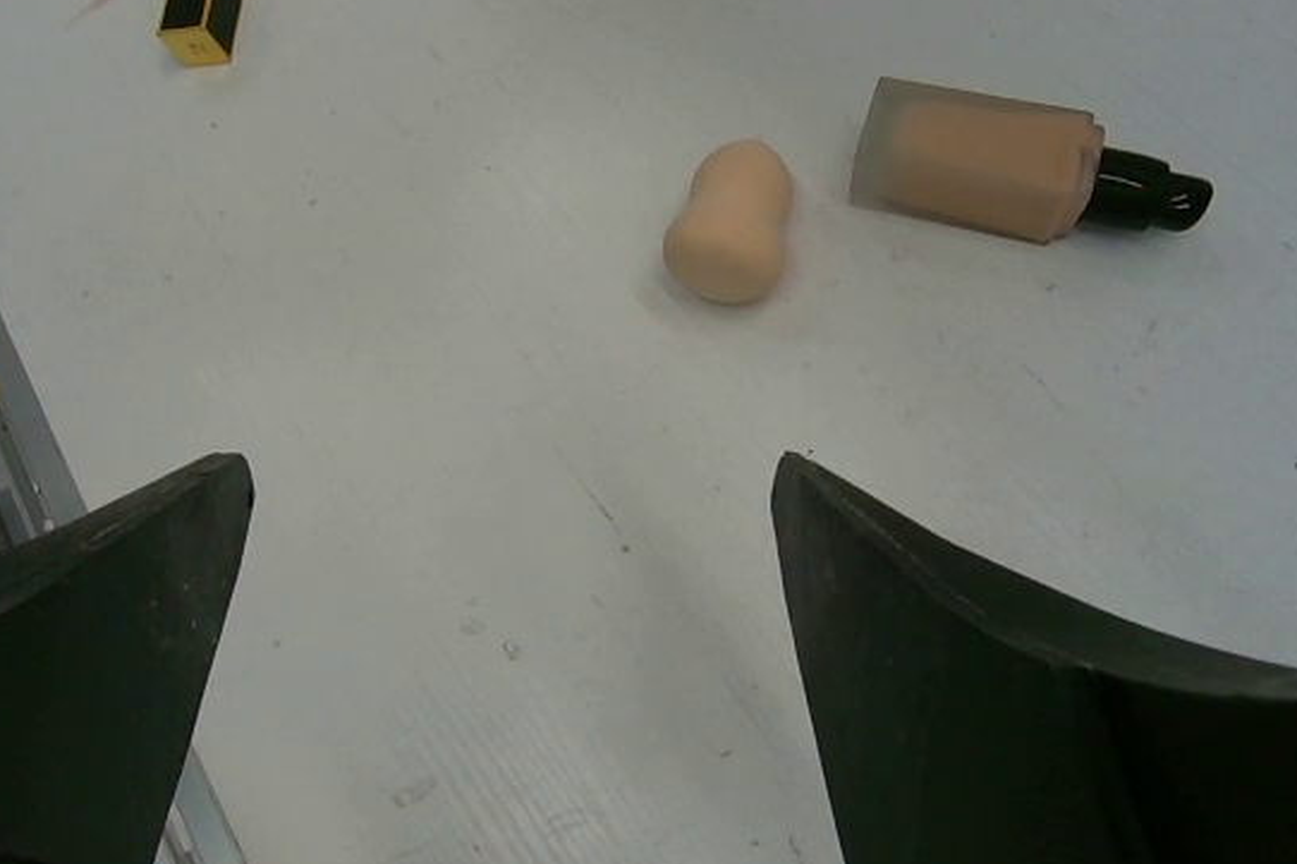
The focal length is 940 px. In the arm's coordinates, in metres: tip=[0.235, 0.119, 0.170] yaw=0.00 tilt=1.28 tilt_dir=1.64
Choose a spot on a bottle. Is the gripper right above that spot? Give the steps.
Bottle: pixel (991, 159)
Where the gripper would land: (628, 615)
Gap right in the picture ~ 0.118 m
Gap up in the picture ~ 0.128 m
Picture right, in the arm's axes = (cos(yaw), sin(yaw)) = (cos(0.00), sin(0.00)) = (1.000, 0.000)
Picture up, in the arm's axes = (-sin(yaw), cos(yaw)) = (0.000, 1.000)
Move = gap right * picture right + gap up * picture up = 0.118 * (1.000, 0.000) + 0.128 * (0.000, 1.000) = (0.118, 0.128) m
Goal = tip + move = (0.235, 0.119) + (0.118, 0.128) = (0.353, 0.247) m
Length of the move = sqrt(0.118**2 + 0.128**2) = 0.174 m
Lined up (within 0.02 m)? 0.174 >= 0.02, so no
